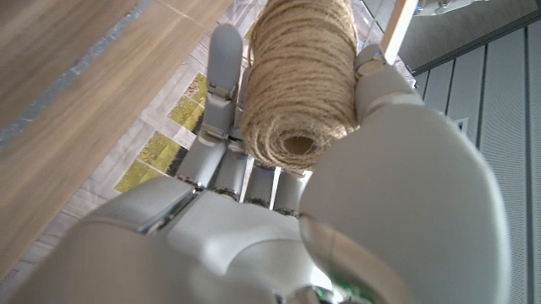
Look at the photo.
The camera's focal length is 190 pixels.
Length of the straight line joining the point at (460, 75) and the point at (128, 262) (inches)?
92.8in.
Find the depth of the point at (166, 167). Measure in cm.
47.4cm.
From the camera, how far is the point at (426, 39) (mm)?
1739mm.
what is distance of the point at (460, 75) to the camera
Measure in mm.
1608mm.
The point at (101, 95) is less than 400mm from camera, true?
Yes.
